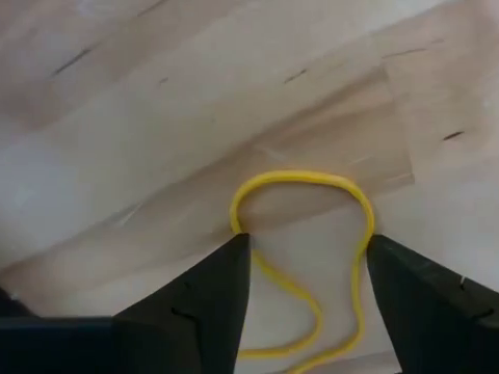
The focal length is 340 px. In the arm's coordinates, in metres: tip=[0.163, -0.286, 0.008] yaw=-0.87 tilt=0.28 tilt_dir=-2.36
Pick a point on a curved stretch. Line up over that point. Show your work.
Curved stretch: at (290, 176)
Where the gripper would land: (308, 226)
Gap right in the picture ≈ -0.007 m
Gap up in the picture ≈ 0.021 m
Picture right, in the arm's axes = (cos(yaw), sin(yaw)) = (cos(-0.87), sin(-0.87)) = (0.645, -0.764)
Picture up, in the arm's axes = (-sin(yaw), cos(yaw)) = (0.764, 0.645)
Move = gap right × picture right + gap up × picture up = -0.007 × (0.645, -0.764) + 0.021 × (0.764, 0.645) = (0.012, 0.019) m
Target = tip + move = (0.163, -0.286) + (0.012, 0.019) = (0.175, -0.267) m
Length of the move = √(0.012² + 0.019²) = 0.022 m
Lined up already (within 0.02 m)? 0.022 ≥ 0.02, so no
